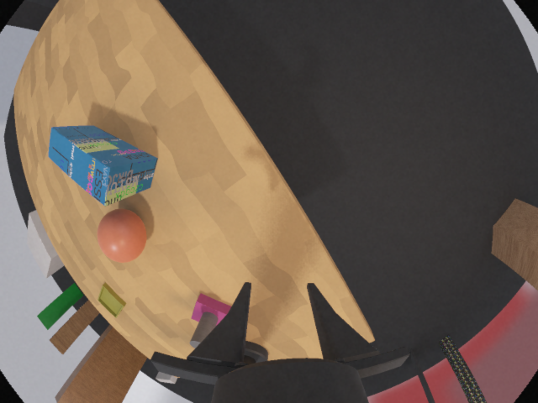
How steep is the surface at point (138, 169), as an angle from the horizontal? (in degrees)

90

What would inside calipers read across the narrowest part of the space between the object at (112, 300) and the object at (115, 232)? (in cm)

17.9

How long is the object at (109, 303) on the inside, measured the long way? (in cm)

9.0

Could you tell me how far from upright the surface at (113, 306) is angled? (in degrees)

90

